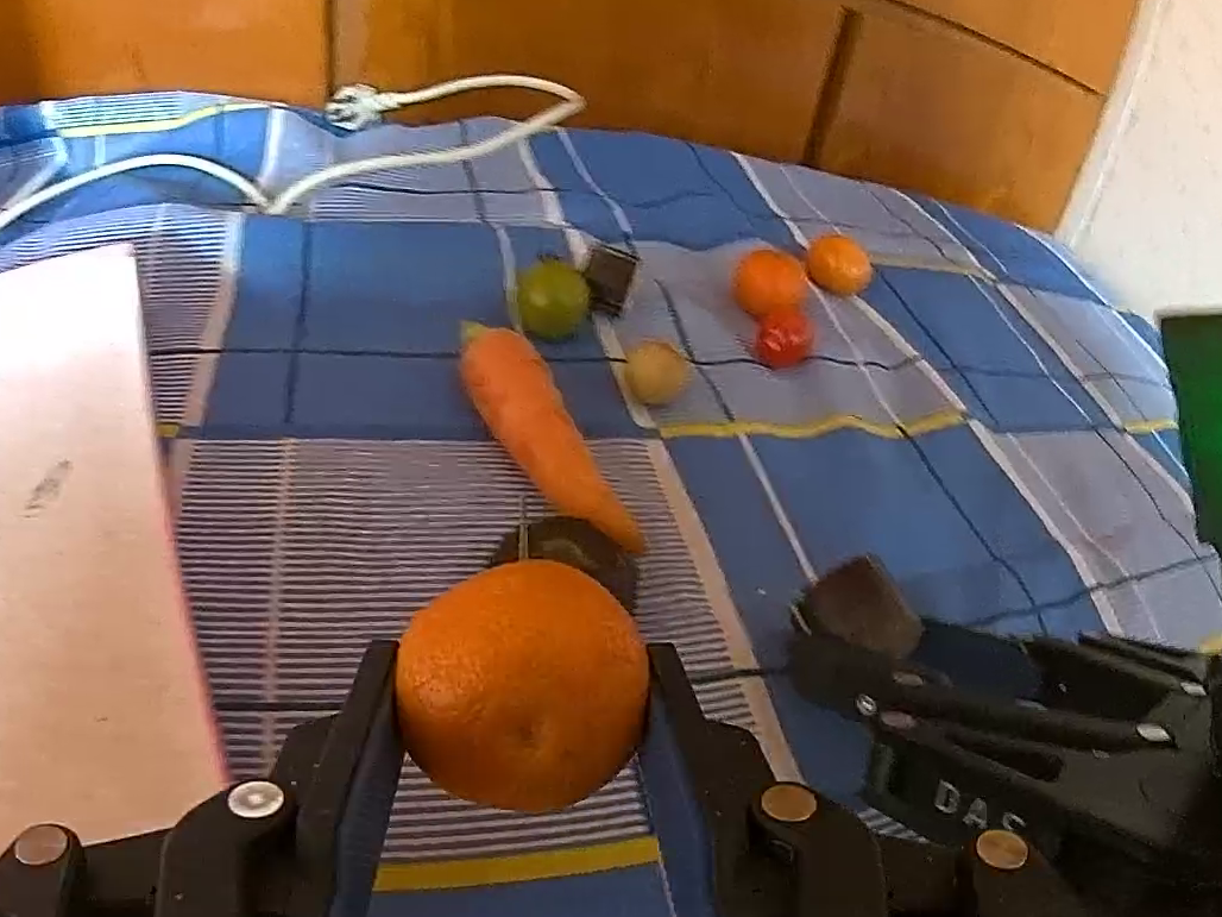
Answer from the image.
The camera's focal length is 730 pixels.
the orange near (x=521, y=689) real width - 3.7 cm
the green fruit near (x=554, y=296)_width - 3.2 cm
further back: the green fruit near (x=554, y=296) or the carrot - The green fruit
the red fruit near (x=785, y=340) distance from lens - 31.3 cm
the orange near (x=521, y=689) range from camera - 9.6 cm
